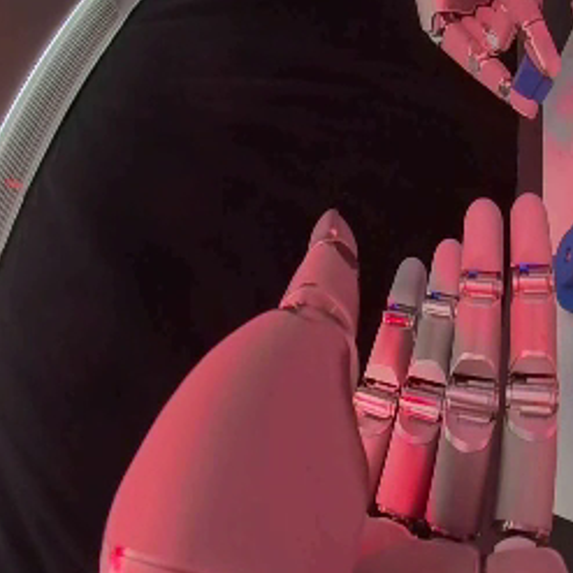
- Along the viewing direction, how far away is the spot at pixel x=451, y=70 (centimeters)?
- 68.7 centimeters
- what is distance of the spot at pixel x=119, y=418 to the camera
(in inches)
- 25.9 inches
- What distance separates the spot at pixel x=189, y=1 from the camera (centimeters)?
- 98.7 centimeters
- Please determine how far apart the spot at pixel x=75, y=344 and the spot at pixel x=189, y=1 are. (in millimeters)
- 1017 millimeters
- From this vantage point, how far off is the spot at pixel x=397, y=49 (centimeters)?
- 73.3 centimeters
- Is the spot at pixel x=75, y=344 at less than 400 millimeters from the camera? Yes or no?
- No
